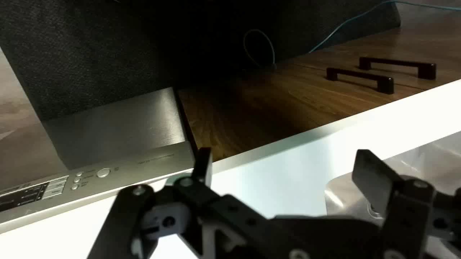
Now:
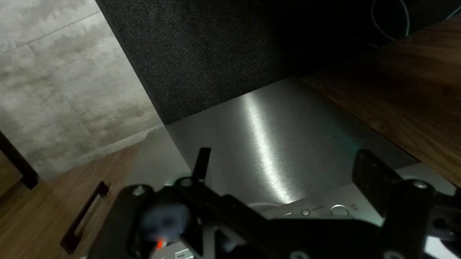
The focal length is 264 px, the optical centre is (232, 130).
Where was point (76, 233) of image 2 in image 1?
out of view
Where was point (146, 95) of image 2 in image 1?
[23, 91]
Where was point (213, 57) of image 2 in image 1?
[98, 63]
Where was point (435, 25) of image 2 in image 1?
[289, 60]
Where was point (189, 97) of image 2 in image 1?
[71, 98]
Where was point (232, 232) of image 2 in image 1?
on the gripper
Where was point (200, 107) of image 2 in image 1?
[83, 109]
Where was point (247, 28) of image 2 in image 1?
[133, 41]
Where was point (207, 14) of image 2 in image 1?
[93, 22]
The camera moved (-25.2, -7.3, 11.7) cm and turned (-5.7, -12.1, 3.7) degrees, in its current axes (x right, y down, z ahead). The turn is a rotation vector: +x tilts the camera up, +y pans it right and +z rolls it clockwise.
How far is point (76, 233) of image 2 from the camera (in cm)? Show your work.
In image 1: out of view, so can't triangulate
Depth ~ 59.2 cm
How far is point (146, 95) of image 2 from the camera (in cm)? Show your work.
In image 1: (23, 91)
Lens distortion: small
Corrected for the turn = (23, 91) rotated by (5.7, 12.1, -3.7) degrees = (97, 81)
Shift in x = 97 - 146 = -49 px
Pixels from centre = 97 - 232 = -135 px
Depth = (focal length * move right - pixels from centre * move ahead) / shift = (264 * (-25.2) - (-135) * 11.7) / (-49) = (-6652.8 - (-1579.5)) / (-49) = -5073.3 / (-49) = 103.5 cm
